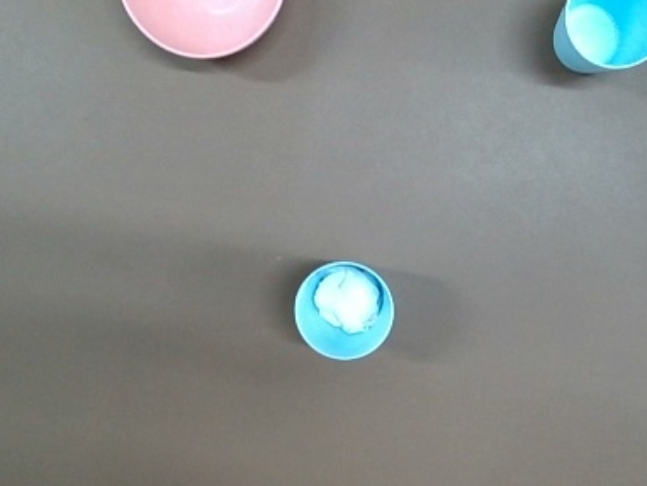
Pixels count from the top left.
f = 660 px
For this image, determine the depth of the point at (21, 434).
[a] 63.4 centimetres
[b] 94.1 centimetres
a

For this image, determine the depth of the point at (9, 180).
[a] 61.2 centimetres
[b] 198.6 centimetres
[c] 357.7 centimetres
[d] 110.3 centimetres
a

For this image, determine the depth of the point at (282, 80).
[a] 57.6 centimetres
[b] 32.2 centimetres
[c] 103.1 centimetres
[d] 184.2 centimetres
a

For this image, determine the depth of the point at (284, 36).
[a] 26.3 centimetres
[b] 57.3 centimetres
b

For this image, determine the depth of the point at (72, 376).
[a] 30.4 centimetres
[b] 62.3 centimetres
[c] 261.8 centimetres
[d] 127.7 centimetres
b

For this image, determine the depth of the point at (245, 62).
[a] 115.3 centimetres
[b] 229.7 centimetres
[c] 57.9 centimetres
c

